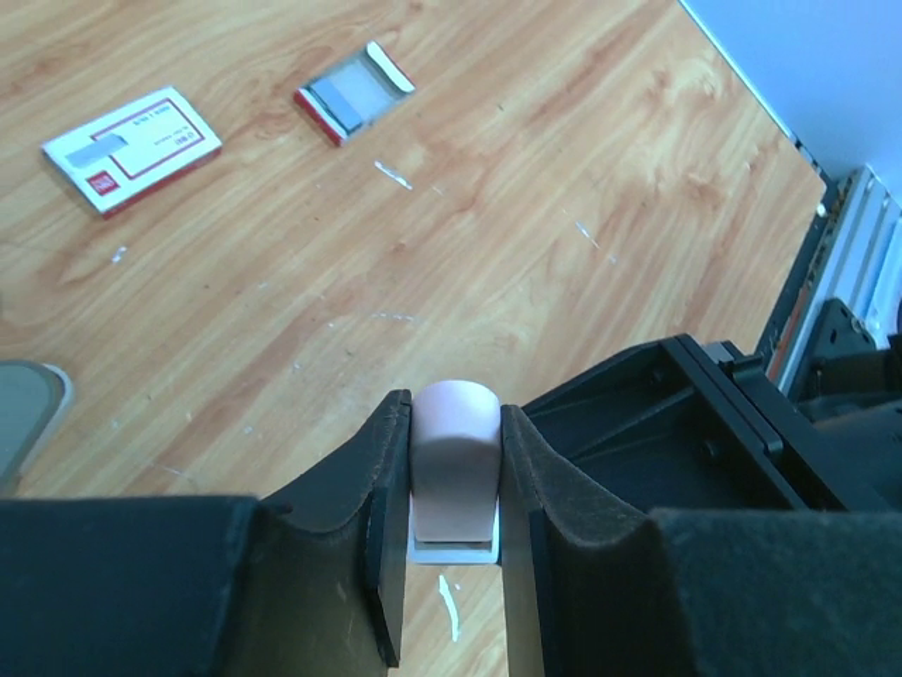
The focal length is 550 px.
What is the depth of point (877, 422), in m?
0.163
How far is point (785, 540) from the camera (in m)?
0.033
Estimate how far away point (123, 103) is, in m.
0.277
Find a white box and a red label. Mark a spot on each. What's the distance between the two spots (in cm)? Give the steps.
White box: pixel (145, 144), depth ≈ 26.4 cm
Red label: pixel (102, 182), depth ≈ 25.3 cm
Offset across the image ≈ 2.6 cm
Depth offset = 26.4 - 25.3 = 1.1 cm
Distance = √(offset across the image² + depth offset²) = √(2.6² + 1.1²) = 2.8 cm
